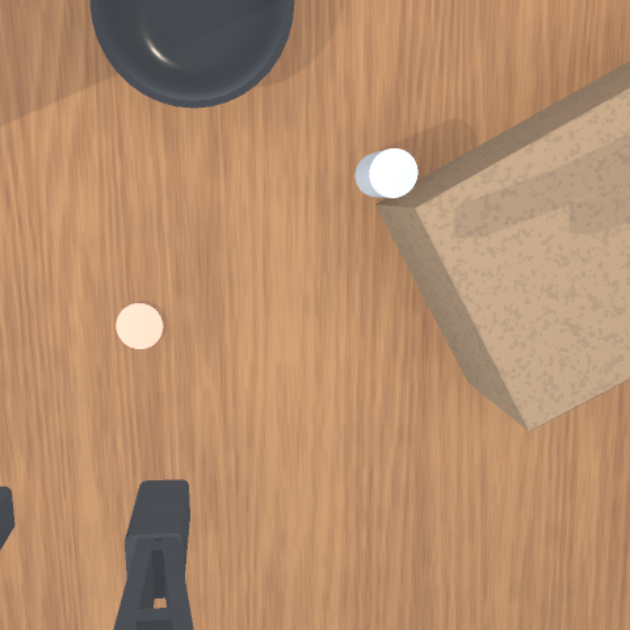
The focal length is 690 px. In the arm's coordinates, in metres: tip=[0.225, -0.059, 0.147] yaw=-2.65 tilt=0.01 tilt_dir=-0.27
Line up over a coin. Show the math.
Coin: at (139, 326)
Where the gripper would land: (161, 327)
Offset right in the picture ≈ -0.010 m
Offset up in the picture ≈ 0.001 m
Picture right, in the arm's axes = (cos(yaw), sin(yaw)) = (cos(-2.65), sin(-2.65)) = (-0.882, -0.472)
Picture up, in the arm's axes = (-sin(yaw), cos(yaw)) = (0.472, -0.882)
Move = offset right × picture right + offset up × picture up = -0.010 × (-0.882, -0.472) + 0.001 × (0.472, -0.882) = (0.009, 0.004) m
Goal = tip + move = (0.225, -0.059) + (0.009, 0.004) = (0.234, -0.055) m
Distance to move = √(0.009² + 0.004²) = 0.010 m
Lined up to begin with (within 0.02 m)? 0.010 < 0.02, so yes
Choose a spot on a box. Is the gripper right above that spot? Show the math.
Box: at (616, 218)
Where the gripper would land: (161, 327)
Offset right in the picture ≈ 0.172 m
Offset up in the picture ≈ 0.048 m
Picture right, in the arm's axes = (cos(yaw), sin(yaw)) = (cos(-2.65), sin(-2.65)) = (-0.882, -0.472)
Picture up, in the arm's axes = (-sin(yaw), cos(yaw)) = (0.472, -0.882)
Move = offset right × picture right + offset up × picture up = 0.172 × (-0.882, -0.472) + 0.048 × (0.472, -0.882) = (-0.129, -0.124) m
Goal = tip + move = (0.225, -0.059) + (-0.129, -0.124) = (0.096, -0.183) m
Distance to move = √((-0.129)² + (-0.124)²) = 0.179 m
Lined up (within 0.02 m)? 0.179 ≥ 0.02, so no
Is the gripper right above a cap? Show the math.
Cap: at (386, 173)
Where the gripper would land: (161, 327)
Offset right in the picture ≈ 0.098 m
Offset up in the picture ≈ 0.066 m
Picture right, in the arm's axes = (cos(yaw), sin(yaw)) = (cos(-2.65), sin(-2.65)) = (-0.882, -0.472)
Picture up, in the arm's axes = (-sin(yaw), cos(yaw)) = (0.472, -0.882)
Move = offset right × picture right + offset up × picture up = 0.098 × (-0.882, -0.472) + 0.066 × (0.472, -0.882) = (-0.055, -0.104) m
Goal = tip + move = (0.225, -0.059) + (-0.055, -0.104) = (0.170, -0.163) m
Distance to move = √((-0.055)² + (-0.104)²) = 0.118 m
Lined up (within 0.02 m)? 0.118 ≥ 0.02, so no
